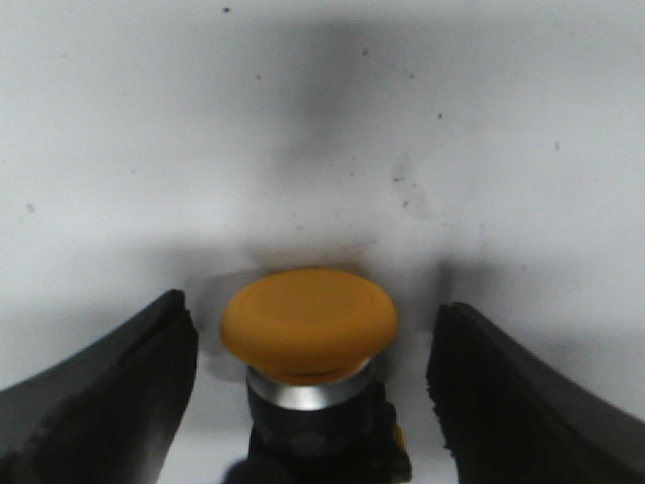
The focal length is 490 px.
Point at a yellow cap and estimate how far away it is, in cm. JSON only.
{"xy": [303, 325], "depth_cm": 10.0}
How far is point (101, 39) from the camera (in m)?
0.113
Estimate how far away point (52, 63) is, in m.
0.113
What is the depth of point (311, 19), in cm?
11.4
